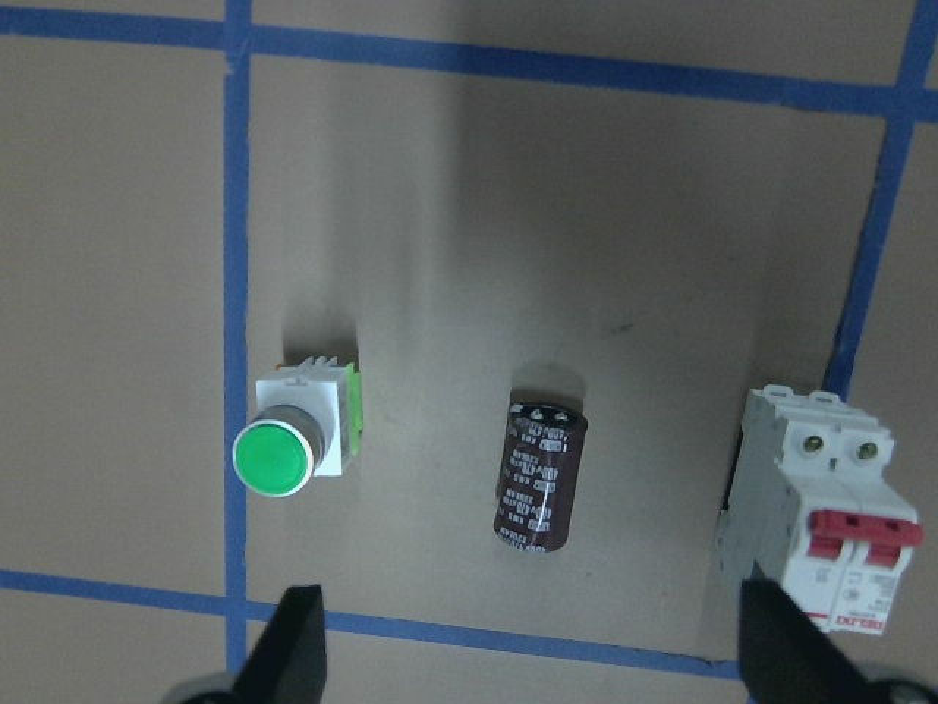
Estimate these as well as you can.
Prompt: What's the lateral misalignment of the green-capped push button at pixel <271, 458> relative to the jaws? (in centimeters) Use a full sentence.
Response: In the left-right direction, the green-capped push button at pixel <271, 458> is displaced from the claw by 7.9 cm to the left.

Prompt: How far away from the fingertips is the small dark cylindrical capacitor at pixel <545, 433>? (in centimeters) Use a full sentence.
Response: The small dark cylindrical capacitor at pixel <545, 433> is located 9.6 cm from the end effector's fingertips.

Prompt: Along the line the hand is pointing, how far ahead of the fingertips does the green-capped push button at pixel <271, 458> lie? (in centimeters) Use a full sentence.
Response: Projected onto the approach axis, the distance from the fingertips to the green-capped push button at pixel <271, 458> comes to 6.7 cm.

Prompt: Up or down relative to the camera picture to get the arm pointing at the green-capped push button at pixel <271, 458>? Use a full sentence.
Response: Aiming the end effector at the green-capped push button at pixel <271, 458> requires, in the camera image, a move up.

